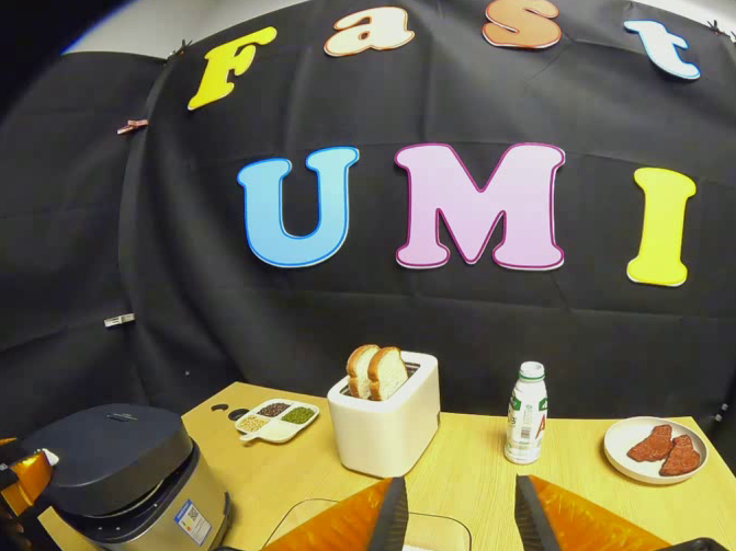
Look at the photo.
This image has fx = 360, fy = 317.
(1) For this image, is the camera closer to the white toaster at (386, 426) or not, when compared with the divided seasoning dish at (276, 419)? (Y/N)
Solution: Y
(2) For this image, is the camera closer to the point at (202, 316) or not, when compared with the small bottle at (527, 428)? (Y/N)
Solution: N
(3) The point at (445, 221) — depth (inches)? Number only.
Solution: 29.7
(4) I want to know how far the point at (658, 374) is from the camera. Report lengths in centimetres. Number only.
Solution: 61.3
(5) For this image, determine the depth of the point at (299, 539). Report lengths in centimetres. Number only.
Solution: 8.1
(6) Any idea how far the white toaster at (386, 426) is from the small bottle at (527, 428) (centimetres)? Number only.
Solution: 22.5
